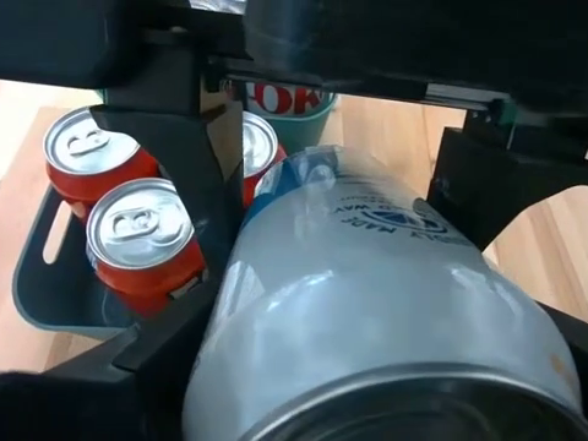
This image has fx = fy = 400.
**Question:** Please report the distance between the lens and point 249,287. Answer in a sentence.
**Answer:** Its depth is about 7.3 centimeters.

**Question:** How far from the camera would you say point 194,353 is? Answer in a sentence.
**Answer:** The depth is 7.7 centimeters.

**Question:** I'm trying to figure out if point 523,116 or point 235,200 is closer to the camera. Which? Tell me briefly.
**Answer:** Point 523,116.

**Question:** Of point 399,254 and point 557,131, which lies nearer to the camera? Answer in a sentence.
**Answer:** It's point 399,254.

